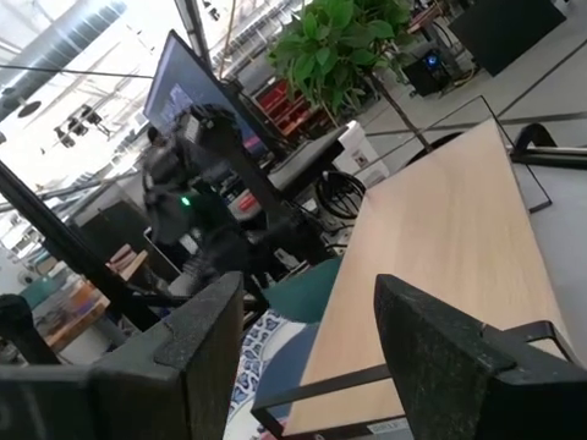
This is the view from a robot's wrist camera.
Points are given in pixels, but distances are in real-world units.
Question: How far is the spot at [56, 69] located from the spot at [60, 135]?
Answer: 2.3 feet

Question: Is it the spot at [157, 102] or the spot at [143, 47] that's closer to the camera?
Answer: The spot at [157, 102]

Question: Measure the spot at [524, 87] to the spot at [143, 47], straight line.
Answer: 12.8 feet

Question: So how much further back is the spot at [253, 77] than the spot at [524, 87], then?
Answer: 3.9 feet

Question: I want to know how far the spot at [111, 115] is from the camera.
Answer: 14.9 feet

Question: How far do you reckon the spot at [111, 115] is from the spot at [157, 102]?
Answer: 11.6 feet

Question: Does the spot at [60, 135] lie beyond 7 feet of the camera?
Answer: Yep

